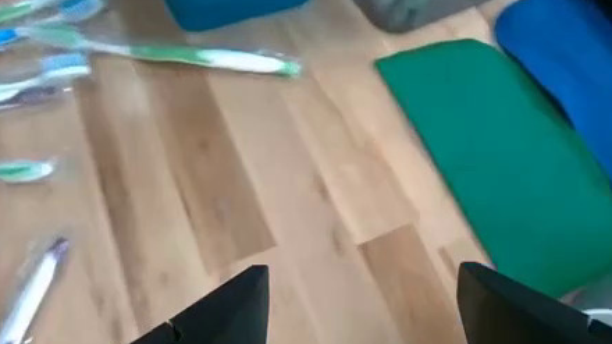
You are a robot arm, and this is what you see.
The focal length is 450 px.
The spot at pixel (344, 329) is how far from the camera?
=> Roughly 241 millimetres from the viewpoint.
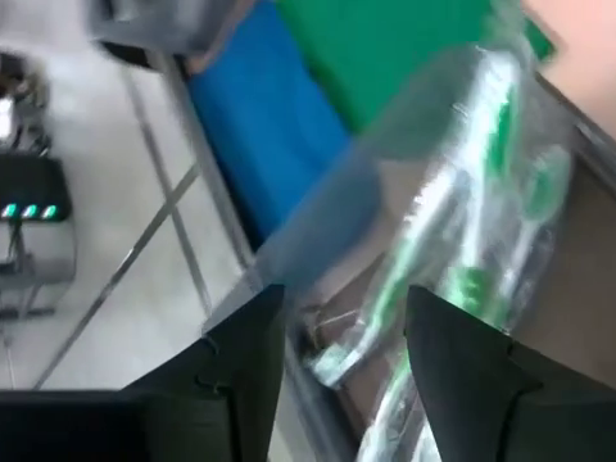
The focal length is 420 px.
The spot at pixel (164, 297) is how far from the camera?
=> Roughly 2176 millimetres from the viewpoint.
